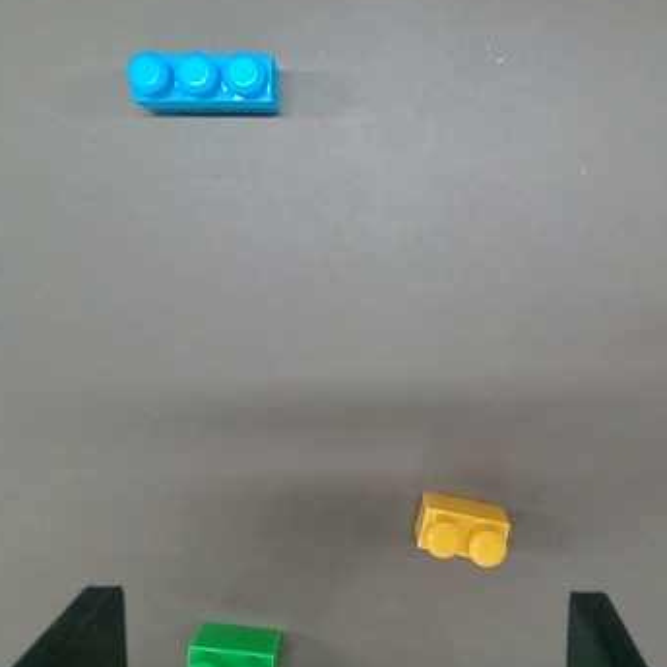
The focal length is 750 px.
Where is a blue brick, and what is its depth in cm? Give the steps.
Location: (194, 82)
Edge pixels: (128, 83), (278, 83)
Apparent span = 278 - 128 = 150 px
Real span ≈ 9.7 cm
Depth = focal length * real span / apparent span = 750 * 9.7 / 150 = 48.5 cm
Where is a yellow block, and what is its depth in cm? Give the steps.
Location: (454, 526)
Edge pixels: (418, 521), (507, 539)
Apparent span = sqrt((507 - 418)^2 + (539 - 521)^2) = 91 px
Real span ≈ 6.4 cm
Depth = focal length * real span / apparent span = 750 * 6.4 / 91 = 52.7 cm
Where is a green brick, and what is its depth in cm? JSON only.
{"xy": [233, 658], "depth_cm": 53.7}
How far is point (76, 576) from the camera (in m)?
0.571
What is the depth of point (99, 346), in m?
0.554
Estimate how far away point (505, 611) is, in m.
0.581
